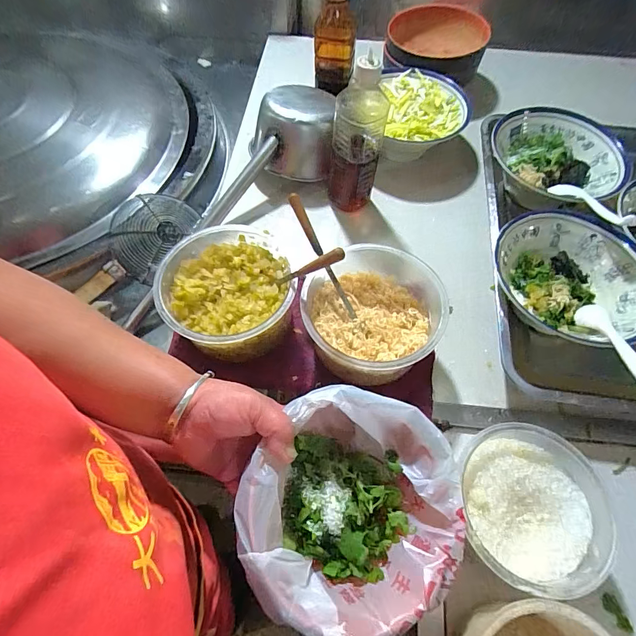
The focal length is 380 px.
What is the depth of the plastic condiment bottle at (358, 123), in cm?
51.7
